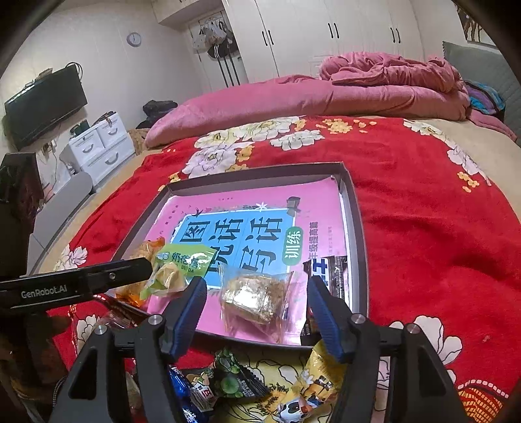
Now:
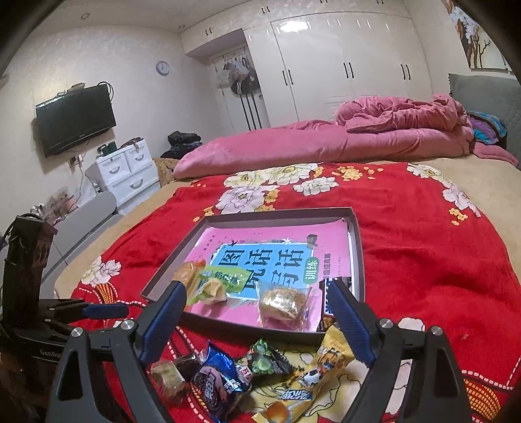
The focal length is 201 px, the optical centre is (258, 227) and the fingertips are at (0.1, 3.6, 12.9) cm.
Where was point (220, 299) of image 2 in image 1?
[177, 290]
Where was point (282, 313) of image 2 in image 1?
[251, 314]
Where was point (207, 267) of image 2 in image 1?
[165, 247]
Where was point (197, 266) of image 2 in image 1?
[154, 246]
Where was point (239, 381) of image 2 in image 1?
[196, 411]
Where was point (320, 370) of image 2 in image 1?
[303, 407]
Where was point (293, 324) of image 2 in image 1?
[268, 328]
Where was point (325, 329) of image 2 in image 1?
[311, 338]
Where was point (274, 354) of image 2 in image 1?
[243, 371]
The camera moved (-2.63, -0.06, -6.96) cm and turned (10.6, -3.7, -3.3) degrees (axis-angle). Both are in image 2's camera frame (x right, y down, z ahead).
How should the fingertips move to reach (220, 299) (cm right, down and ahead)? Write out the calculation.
Match in image 1: (177, 290)
Lens distortion: too large to triangulate
Estimated depth ≈ 24.7 cm
Right of the camera ≈ -5.0 cm
Down from the camera ≈ 9.4 cm
Offset = (right, down, depth) − fingertips = (-5.0, 9.4, 24.7) − (0.1, 3.6, 12.9) = (-5.1, 5.8, 11.8) cm
Would closing now pinch that exact spot? no
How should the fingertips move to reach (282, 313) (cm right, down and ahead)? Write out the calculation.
Match in image 1: (251, 314)
Lens distortion: small
Corrected for the turn = (251, 314) rotated by (-10.6, 3.7, 3.3) degrees = (257, 362)
Parallax in y = 362 − 313 = 49 px
Pixels from centre = 362 − 227 = 135 px
Depth = (focal length × move down − pixels from centre × move ahead) ÷ parallax = (201 × (-0.06) − 135 × (-6.96)) ÷ 49 = (-12.06 − (-939.6)) ÷ 49 = 927.54 ÷ 49 = 18.9 cm
Right of the camera ≈ 2.5 cm
Down from the camera ≈ 8.7 cm
Offset = (right, down, depth) − fingertips = (2.5, 8.7, 18.9) − (0.1, 3.6, 12.9) = (2.4, 5.1, 6.0) cm
Would closing now pinch that exact spot? no
